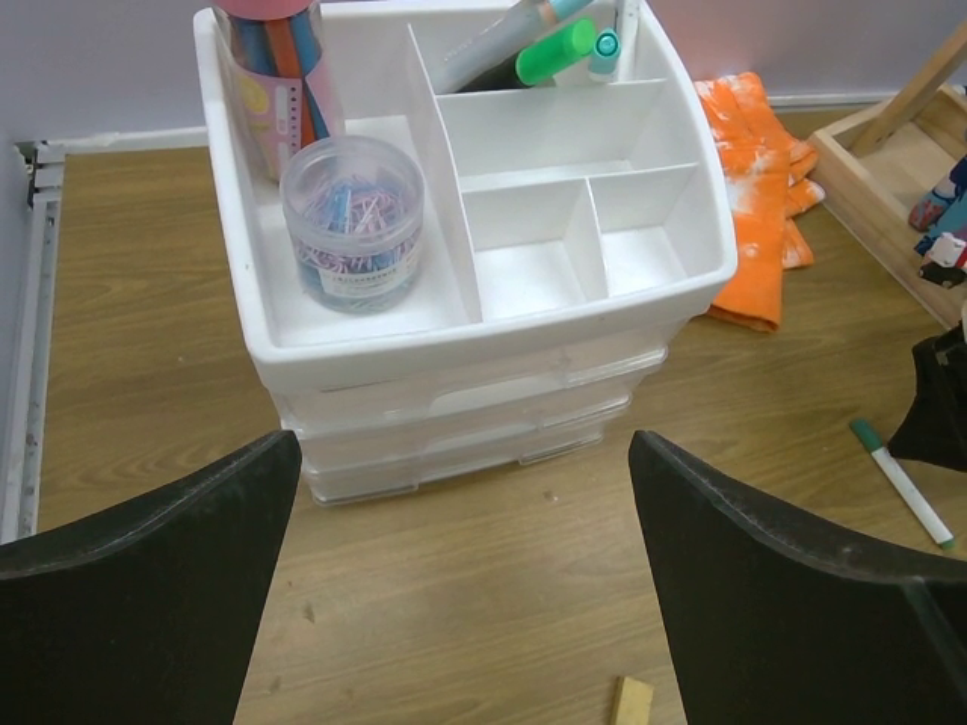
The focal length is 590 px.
What lateral correction lines the TCP up with the green-capped marker near column 552, row 52?
[A] left by 4 cm
[B] right by 4 cm
Answer:
B
What's the approach-axis offset to the green-capped marker near column 552, row 52 from the fingertips?
[A] 7 cm
[B] 20 cm
[C] 4 cm
[D] 12 cm
Answer:
B
What is the distance between the camera and the pink-capped bottle near column 280, row 77?
[A] 16 cm
[B] 25 cm
[C] 10 cm
[D] 7 cm
Answer:
B
Side offset from my fingertips to the pink-capped bottle near column 280, row 77?
[A] right by 8 cm
[B] left by 8 cm
Answer:
B
